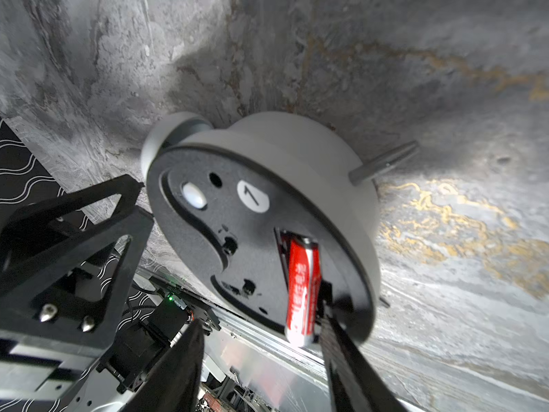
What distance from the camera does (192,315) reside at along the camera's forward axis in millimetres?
444

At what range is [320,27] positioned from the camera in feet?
0.279

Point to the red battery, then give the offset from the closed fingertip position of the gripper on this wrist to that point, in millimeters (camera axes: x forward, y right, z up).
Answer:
[300, 285], offset (-1, 14, 19)

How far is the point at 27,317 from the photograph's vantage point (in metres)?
0.110

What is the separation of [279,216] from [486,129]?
0.075m

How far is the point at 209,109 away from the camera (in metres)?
0.136

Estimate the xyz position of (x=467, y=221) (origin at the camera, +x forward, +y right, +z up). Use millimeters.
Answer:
(101, 82, -6)

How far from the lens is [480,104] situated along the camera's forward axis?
77mm

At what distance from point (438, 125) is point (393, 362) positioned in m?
0.197

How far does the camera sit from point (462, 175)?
92mm

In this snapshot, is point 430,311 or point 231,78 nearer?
point 231,78

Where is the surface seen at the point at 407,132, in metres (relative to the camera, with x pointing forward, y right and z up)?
(0.092, 0.052, 0.027)

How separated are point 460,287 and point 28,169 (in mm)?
731

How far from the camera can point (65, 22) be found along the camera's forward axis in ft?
0.508

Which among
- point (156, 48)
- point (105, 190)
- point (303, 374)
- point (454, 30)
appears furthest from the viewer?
point (303, 374)

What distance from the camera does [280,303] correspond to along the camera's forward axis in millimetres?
121

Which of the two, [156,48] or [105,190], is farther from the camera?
[105,190]

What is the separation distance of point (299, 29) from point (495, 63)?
0.208 feet
